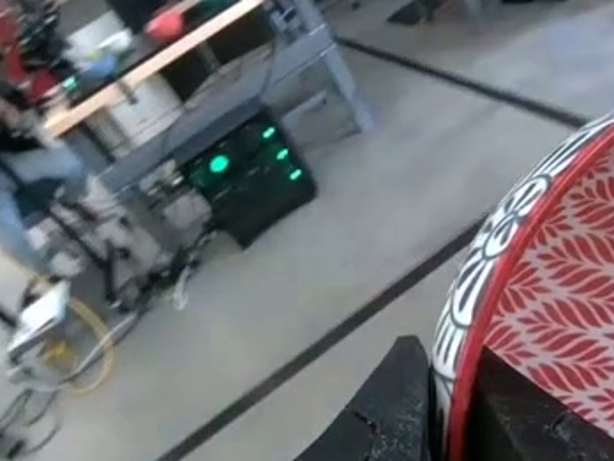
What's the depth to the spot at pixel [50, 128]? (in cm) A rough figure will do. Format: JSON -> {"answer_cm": 221}
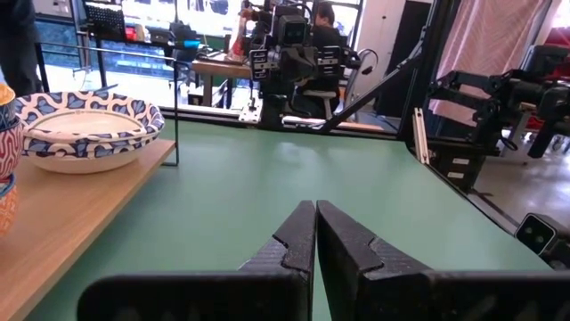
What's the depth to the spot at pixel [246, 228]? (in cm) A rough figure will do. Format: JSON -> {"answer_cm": 38}
